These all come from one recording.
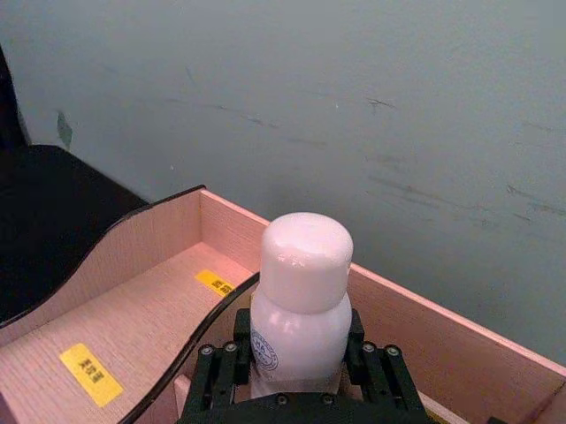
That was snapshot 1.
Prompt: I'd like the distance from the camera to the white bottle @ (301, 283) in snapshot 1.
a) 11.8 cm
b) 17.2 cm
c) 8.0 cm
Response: a

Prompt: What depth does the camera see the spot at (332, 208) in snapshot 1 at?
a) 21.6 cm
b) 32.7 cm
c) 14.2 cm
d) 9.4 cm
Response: b

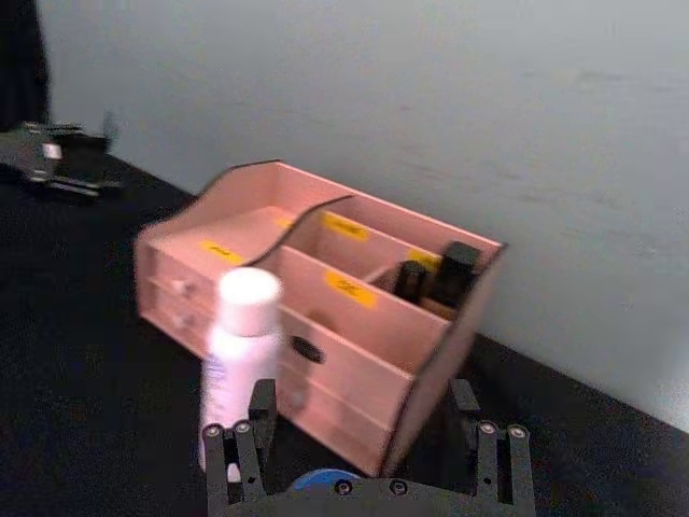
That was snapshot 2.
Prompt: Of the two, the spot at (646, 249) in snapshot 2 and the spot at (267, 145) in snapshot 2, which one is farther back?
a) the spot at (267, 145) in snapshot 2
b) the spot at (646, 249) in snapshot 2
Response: a

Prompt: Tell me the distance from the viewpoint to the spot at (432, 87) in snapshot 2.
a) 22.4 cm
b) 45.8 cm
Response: b

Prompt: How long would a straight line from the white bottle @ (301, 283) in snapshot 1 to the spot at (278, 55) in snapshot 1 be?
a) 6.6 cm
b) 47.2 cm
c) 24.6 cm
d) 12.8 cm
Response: c

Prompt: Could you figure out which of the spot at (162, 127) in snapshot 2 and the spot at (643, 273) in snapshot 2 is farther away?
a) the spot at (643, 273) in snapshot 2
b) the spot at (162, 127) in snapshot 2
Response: b

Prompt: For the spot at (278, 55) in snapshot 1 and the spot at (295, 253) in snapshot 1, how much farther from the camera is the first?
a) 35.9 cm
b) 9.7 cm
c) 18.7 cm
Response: c

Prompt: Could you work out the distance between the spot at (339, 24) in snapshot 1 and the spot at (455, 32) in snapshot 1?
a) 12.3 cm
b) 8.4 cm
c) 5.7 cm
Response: b

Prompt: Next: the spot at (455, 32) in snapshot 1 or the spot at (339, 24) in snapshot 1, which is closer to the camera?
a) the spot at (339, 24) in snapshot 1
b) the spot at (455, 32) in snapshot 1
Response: b

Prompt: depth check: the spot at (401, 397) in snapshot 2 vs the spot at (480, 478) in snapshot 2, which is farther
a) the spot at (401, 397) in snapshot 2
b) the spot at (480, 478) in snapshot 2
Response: a

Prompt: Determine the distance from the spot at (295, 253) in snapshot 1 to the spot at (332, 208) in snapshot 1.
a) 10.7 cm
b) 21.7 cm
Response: b

